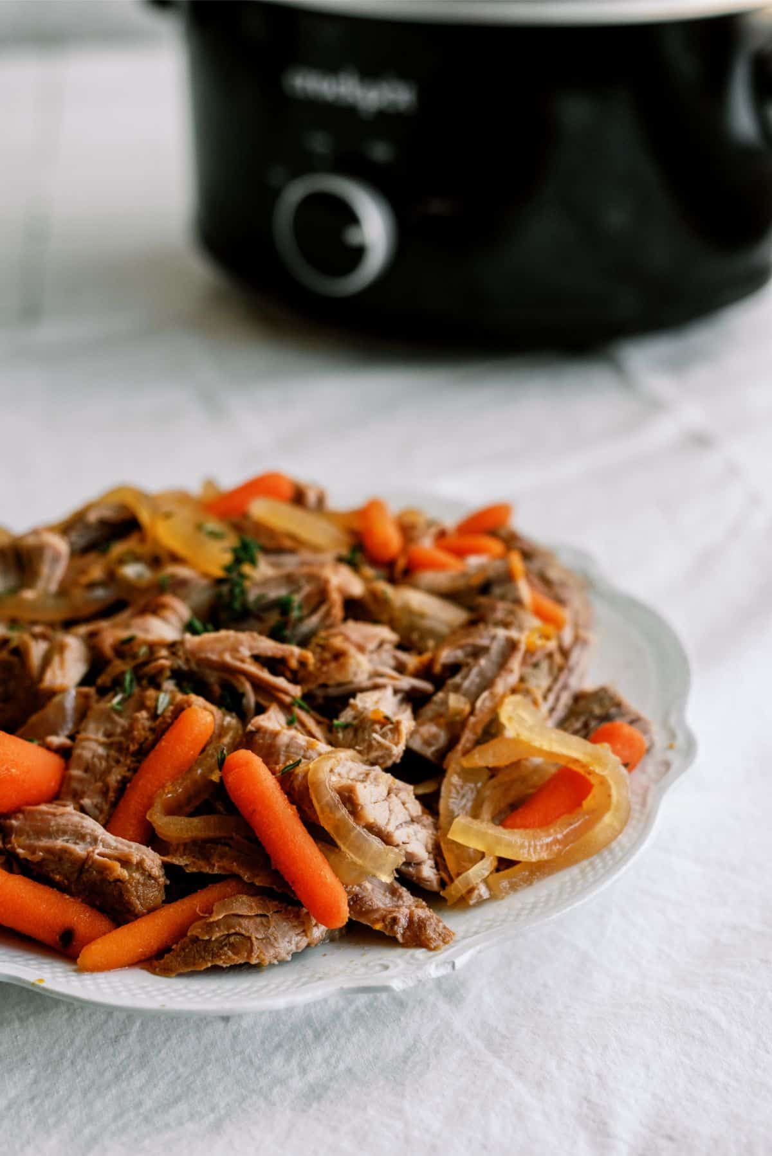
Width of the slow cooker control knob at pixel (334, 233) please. About 51 mm.
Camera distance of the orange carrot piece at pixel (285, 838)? About 553 mm.
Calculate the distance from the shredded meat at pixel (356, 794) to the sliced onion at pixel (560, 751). About 65 mm.
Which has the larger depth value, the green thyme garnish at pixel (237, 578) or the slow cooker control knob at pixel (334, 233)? The slow cooker control knob.
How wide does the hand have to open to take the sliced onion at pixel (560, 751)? About 48 mm.
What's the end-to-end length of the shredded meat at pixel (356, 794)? About 67 mm.
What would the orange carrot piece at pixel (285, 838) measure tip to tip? About 55 mm.
